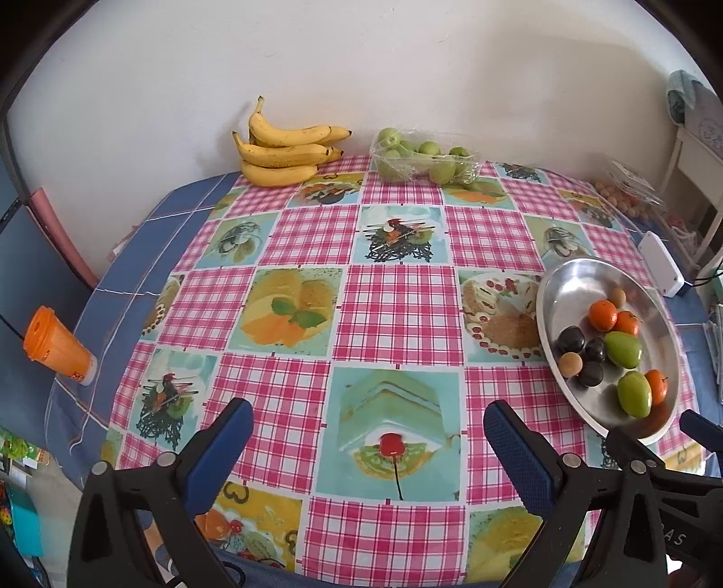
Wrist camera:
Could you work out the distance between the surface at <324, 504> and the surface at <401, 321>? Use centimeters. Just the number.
18.3

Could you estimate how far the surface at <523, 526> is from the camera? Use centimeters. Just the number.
14.9

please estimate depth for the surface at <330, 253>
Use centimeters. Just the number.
33.9

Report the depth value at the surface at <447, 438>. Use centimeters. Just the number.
20.5

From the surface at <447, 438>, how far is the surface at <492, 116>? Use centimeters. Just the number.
55.4

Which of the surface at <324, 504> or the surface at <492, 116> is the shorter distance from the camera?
surface at <324, 504>

